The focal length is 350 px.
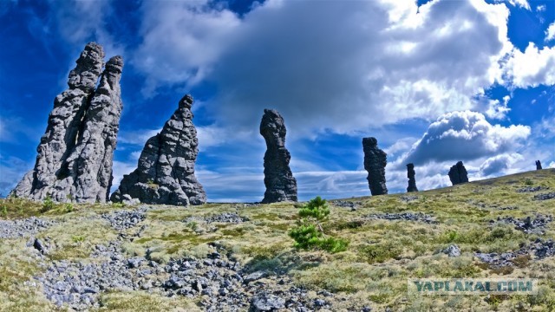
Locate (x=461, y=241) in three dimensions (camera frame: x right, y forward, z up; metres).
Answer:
(15.26, 29.38, -7.07)

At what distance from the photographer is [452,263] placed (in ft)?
68.9

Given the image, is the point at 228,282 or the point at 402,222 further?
the point at 402,222

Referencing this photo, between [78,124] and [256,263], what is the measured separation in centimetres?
6975

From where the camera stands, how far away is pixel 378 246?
1152 inches

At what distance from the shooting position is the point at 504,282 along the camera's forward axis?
16.9 metres

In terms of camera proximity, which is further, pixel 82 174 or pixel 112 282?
pixel 82 174

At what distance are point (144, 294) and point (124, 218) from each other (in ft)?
103

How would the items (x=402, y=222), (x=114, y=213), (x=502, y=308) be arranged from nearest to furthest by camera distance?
(x=502, y=308) → (x=402, y=222) → (x=114, y=213)

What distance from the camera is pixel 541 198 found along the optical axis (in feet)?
217

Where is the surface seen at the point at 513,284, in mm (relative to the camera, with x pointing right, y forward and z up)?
(10876, 16328, -5927)

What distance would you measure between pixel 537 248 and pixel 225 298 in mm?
19651

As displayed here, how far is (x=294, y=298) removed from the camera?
18641mm

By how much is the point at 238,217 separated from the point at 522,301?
43867mm

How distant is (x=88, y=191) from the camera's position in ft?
239

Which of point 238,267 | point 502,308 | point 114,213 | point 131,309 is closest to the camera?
point 502,308

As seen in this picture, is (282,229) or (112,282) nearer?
(112,282)

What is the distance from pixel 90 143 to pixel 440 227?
69.9m

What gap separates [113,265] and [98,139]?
2370 inches

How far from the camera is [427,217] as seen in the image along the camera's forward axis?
4781cm

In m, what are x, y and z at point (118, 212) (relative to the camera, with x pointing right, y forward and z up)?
(-23.82, 53.09, -8.50)

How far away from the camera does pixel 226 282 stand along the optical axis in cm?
2273

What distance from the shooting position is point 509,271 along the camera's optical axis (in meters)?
18.6
